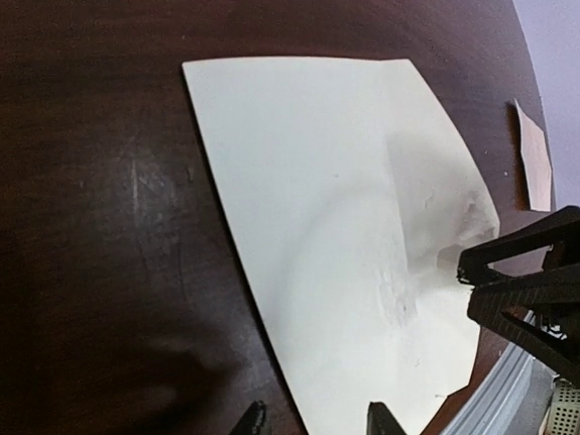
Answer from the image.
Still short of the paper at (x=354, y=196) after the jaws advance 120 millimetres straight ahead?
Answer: No
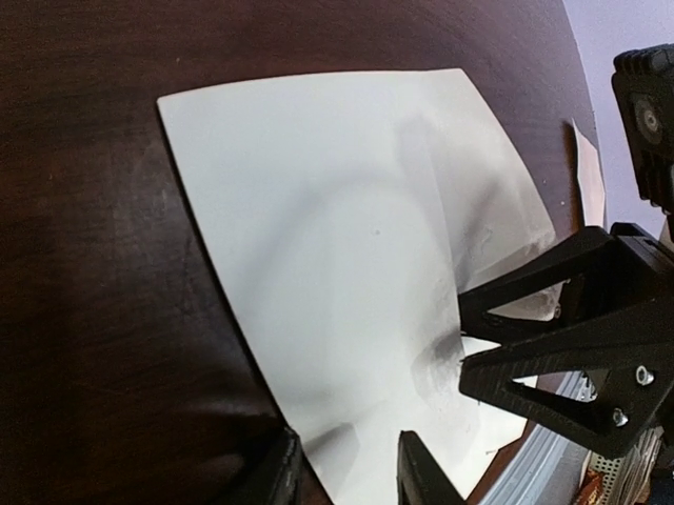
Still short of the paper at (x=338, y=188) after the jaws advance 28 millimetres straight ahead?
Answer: Yes
